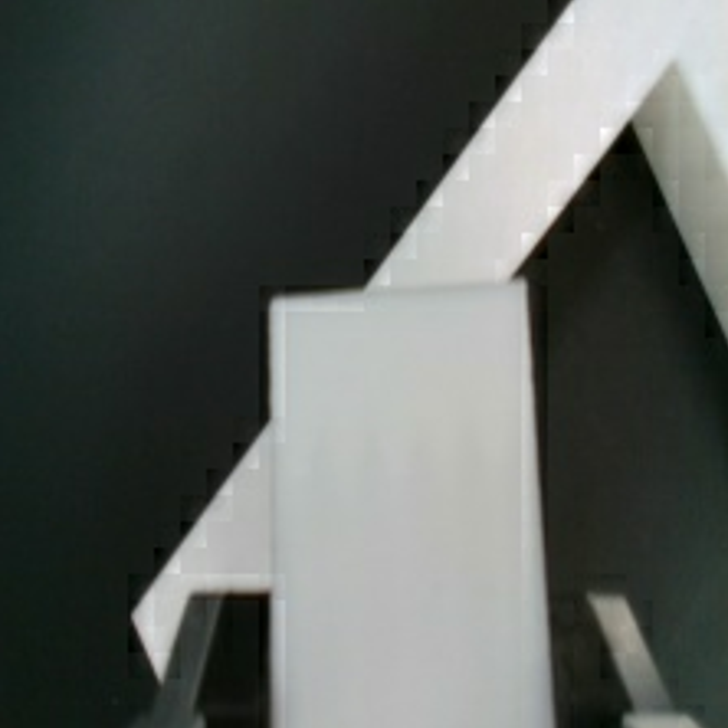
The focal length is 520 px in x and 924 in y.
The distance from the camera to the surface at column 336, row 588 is 10 cm.
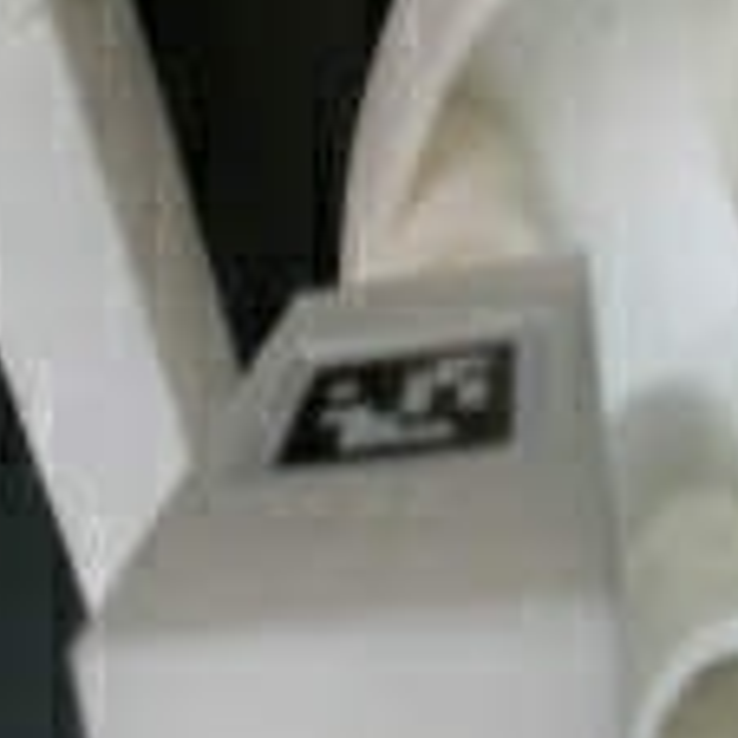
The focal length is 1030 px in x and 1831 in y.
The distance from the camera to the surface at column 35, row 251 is 14 cm.
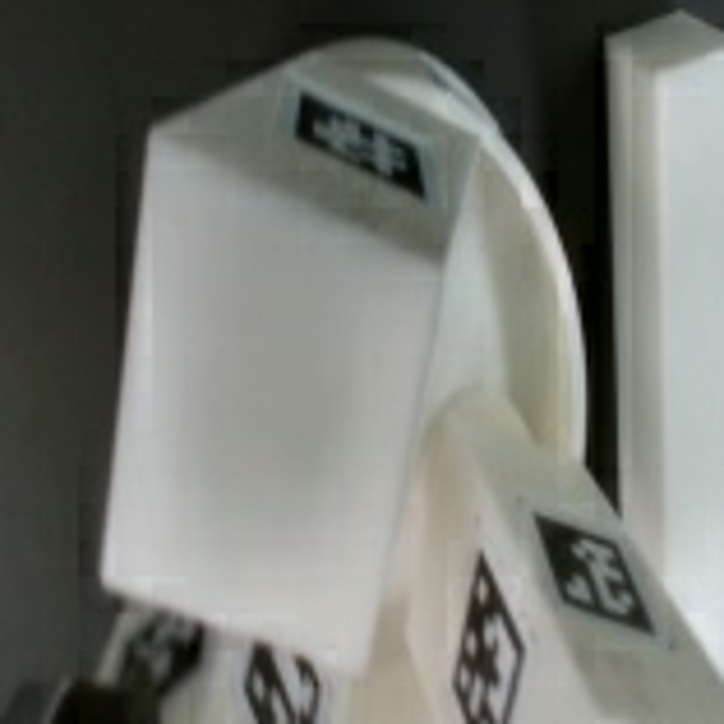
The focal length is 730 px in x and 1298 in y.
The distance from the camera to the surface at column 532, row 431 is 19 cm.
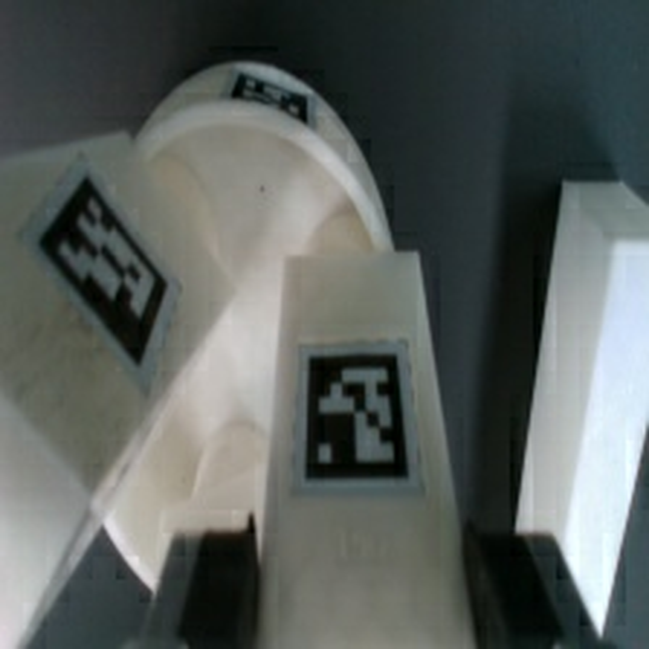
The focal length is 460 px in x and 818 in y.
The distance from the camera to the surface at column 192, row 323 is 12 cm.
